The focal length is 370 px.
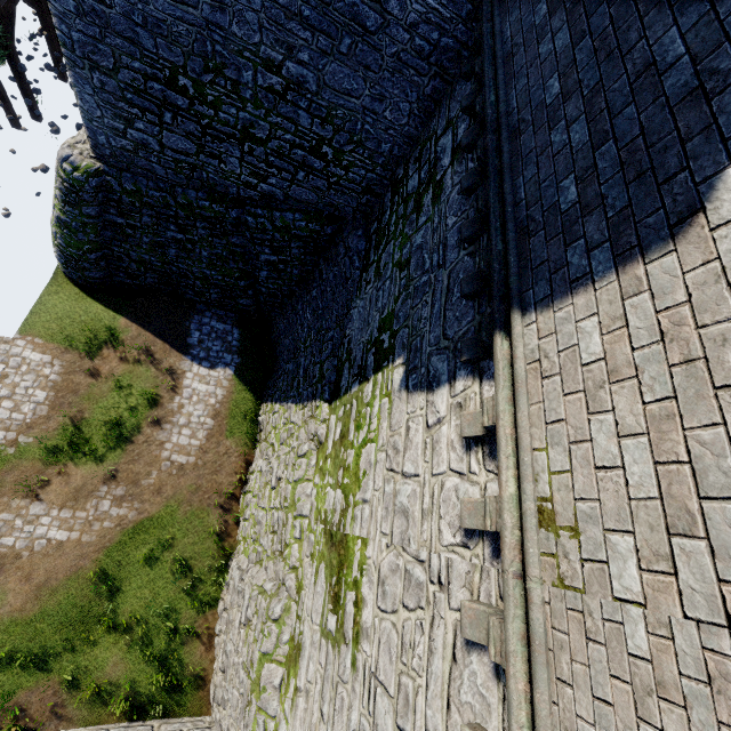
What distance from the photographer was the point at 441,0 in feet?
22.1

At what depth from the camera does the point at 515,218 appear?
3967mm

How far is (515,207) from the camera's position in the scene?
4.02m

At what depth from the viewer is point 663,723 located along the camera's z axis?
1.87 metres

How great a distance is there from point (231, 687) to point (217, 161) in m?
15.0

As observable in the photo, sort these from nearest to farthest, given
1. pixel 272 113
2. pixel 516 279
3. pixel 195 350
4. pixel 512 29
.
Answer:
pixel 516 279 → pixel 512 29 → pixel 272 113 → pixel 195 350

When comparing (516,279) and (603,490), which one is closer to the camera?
(603,490)

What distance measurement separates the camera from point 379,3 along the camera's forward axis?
6.86 metres

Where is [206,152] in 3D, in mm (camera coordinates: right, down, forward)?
(-4431, -5924, 10164)

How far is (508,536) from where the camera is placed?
3.13 m

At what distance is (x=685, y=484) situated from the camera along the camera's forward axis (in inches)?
79.7

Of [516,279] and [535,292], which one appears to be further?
[516,279]

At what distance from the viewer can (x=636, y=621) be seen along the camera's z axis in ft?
6.82

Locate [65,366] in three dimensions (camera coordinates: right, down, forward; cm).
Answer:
(-1083, 2, 1320)

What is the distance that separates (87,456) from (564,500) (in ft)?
48.5

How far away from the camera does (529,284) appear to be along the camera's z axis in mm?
3531

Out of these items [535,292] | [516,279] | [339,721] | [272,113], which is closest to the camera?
[535,292]

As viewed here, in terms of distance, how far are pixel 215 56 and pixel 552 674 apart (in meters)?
11.3

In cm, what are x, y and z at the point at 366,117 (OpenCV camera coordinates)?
(1, -600, 883)

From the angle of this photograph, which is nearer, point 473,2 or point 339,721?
point 339,721

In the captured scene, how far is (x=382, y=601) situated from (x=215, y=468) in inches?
399

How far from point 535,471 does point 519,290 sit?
1726 mm

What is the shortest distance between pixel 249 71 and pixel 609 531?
10.4 m
